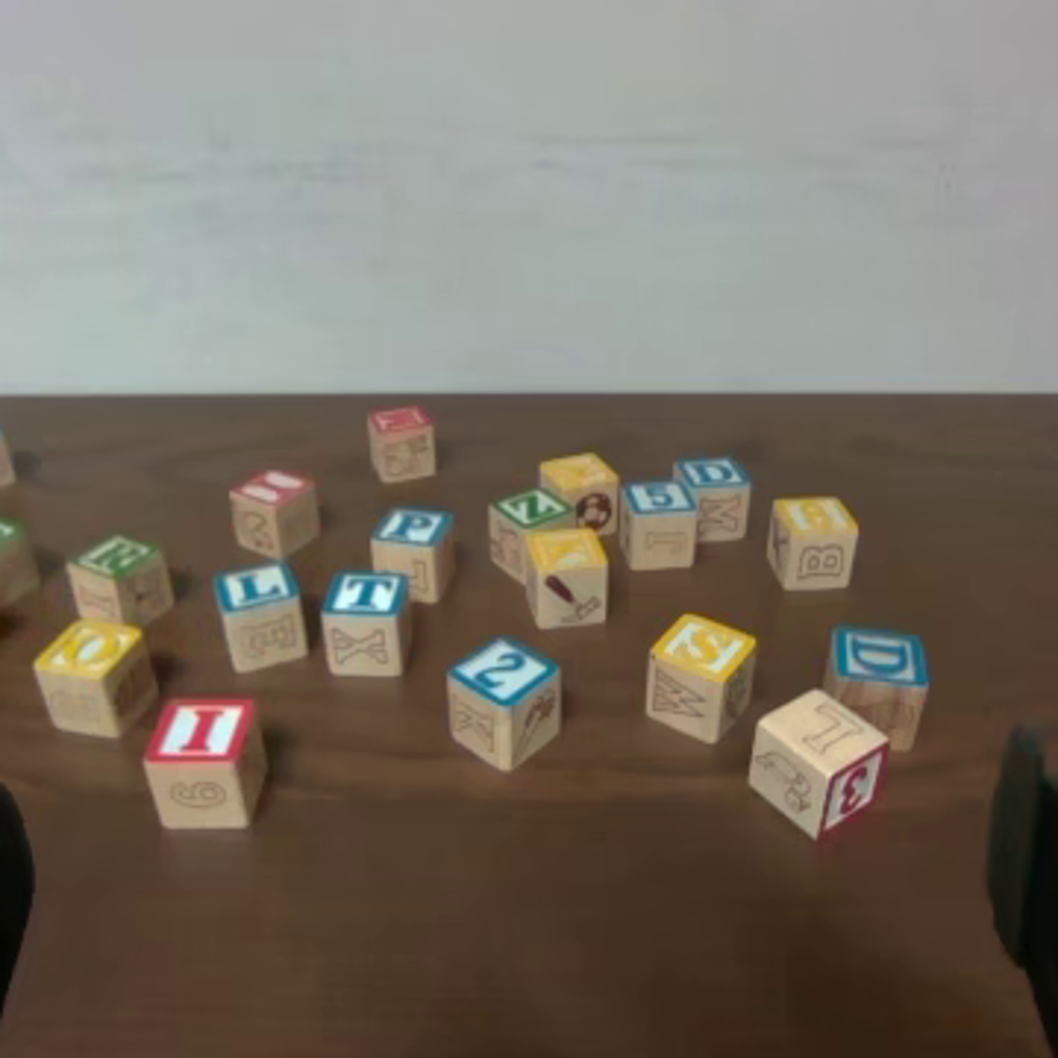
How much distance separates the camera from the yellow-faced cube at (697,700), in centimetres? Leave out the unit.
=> 34.2
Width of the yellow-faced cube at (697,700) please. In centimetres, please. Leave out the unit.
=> 3.8
